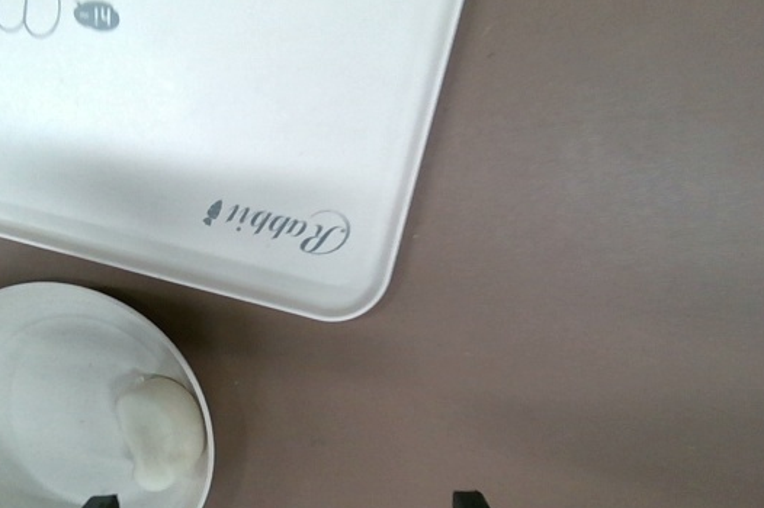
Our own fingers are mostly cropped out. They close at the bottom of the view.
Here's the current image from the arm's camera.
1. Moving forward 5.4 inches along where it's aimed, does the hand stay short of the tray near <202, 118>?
Yes
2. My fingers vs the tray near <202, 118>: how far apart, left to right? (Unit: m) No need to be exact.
0.06 meters to the left
